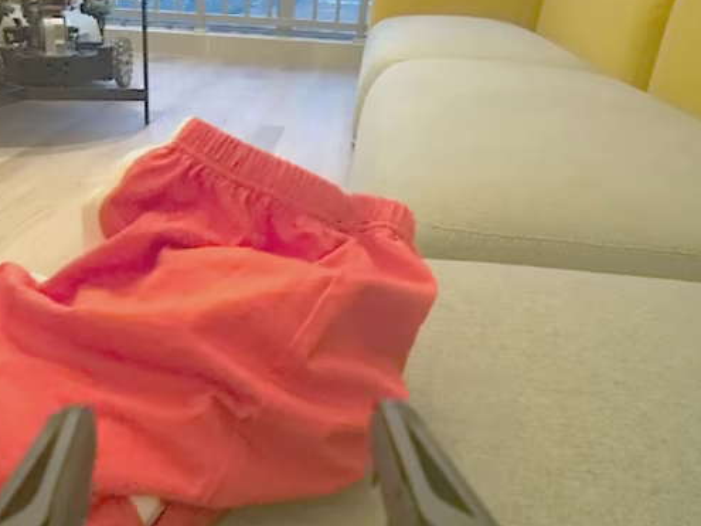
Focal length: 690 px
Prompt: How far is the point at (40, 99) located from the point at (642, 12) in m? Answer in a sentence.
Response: The point at (642, 12) lies at a distance from the point at (40, 99) of about 2.02 metres.

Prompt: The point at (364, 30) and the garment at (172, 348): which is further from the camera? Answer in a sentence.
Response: As for the point at (364, 30) and the garment at (172, 348), the farther away is the point at (364, 30).

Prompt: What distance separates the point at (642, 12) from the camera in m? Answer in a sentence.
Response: Measured from the camera, the point at (642, 12) is 1.80 metres away.

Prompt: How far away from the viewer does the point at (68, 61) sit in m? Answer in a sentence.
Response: In camera coordinates, the point at (68, 61) has a depth of 2.75 metres.

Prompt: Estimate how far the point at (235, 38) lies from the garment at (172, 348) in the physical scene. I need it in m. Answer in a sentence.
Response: Measured in 3D, the distance from the garment at (172, 348) to the point at (235, 38) is 3.95 metres.

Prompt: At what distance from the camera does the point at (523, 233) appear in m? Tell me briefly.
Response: The point at (523, 233) is at a depth of 0.73 metres.

